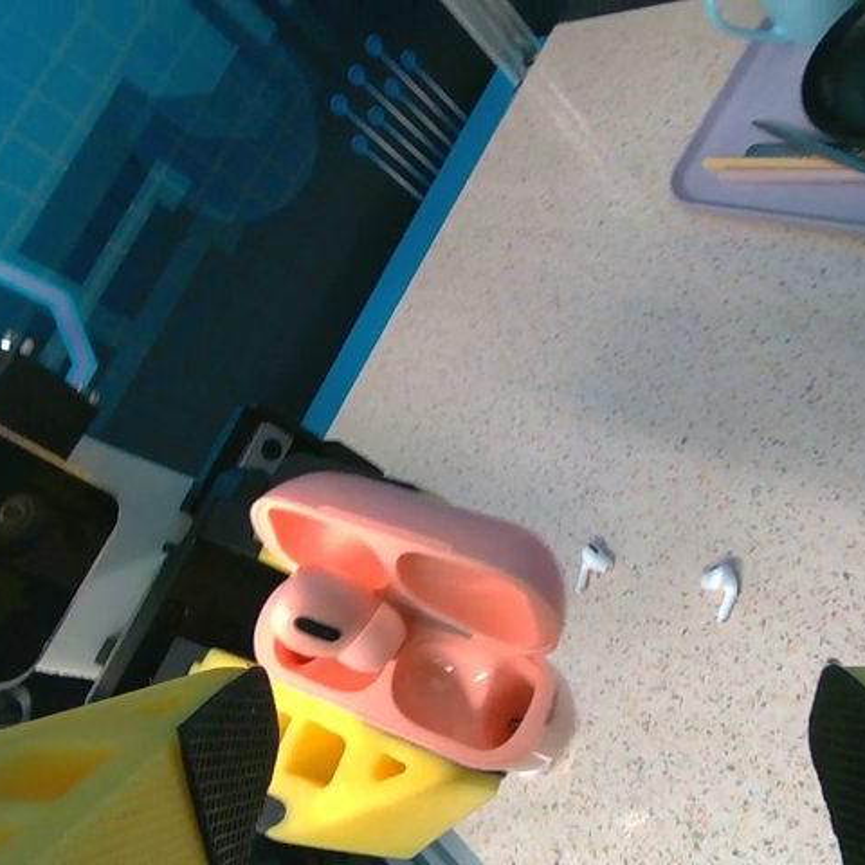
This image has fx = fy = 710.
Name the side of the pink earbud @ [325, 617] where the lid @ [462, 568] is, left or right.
right

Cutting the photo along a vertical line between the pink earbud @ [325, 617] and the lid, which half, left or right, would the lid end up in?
right

